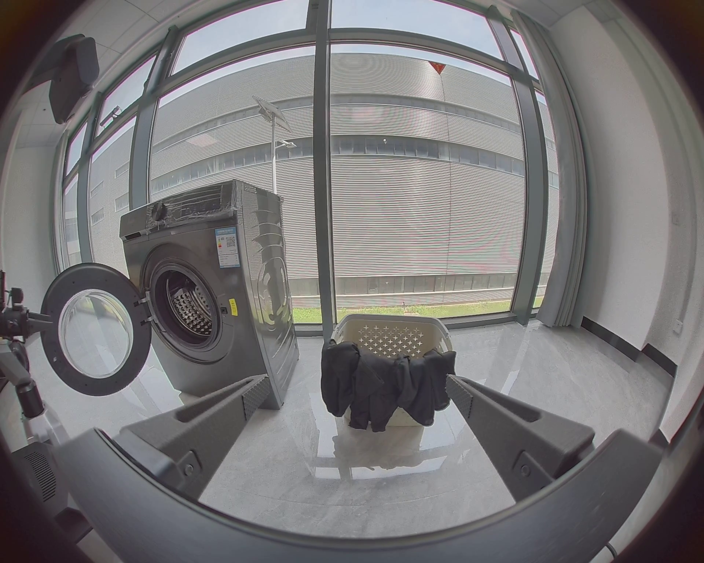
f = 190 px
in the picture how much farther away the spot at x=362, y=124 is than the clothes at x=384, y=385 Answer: 43.5 cm.
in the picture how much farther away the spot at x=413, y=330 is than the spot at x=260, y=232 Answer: 13.7 cm.
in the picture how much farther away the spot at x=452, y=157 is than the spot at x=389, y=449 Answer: 46.8 cm.
